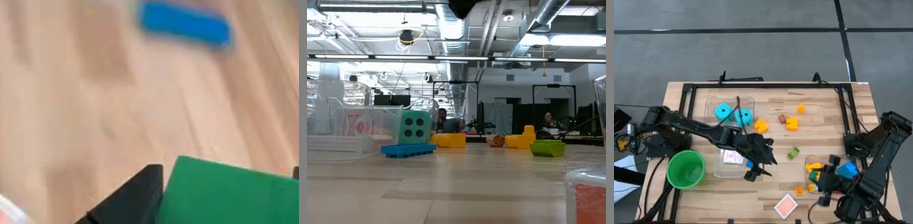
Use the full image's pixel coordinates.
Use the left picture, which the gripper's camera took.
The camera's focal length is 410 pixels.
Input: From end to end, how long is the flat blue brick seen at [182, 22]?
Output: Around 9.8 centimeters long.
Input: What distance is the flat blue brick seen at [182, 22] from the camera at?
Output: The depth is 42.7 centimeters.
